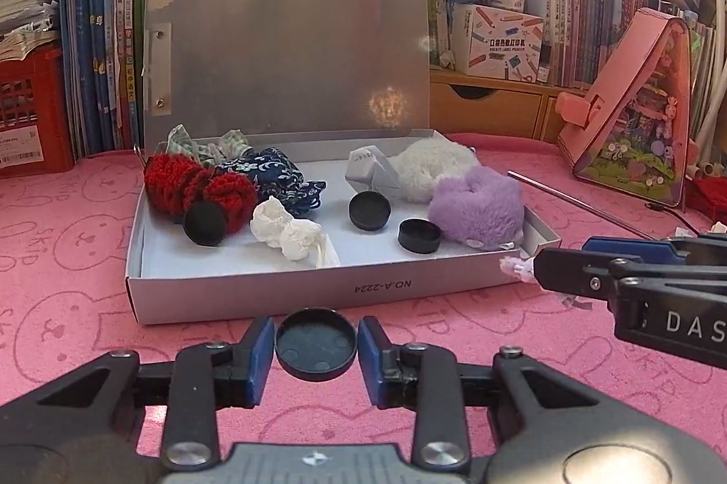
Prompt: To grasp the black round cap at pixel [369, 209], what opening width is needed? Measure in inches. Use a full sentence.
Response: A grasp on the black round cap at pixel [369, 209] requires a jaw opening of about 1.3 in.

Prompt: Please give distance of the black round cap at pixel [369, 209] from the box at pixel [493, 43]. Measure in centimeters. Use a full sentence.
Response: The actual distance between the black round cap at pixel [369, 209] and the box at pixel [493, 43] is close to 32.9 cm.

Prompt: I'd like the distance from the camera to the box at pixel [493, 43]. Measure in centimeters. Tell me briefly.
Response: The depth of the box at pixel [493, 43] is 48.9 cm.

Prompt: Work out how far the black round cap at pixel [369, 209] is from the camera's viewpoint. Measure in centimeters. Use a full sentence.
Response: The black round cap at pixel [369, 209] lies at roughly 34.0 cm from the camera.

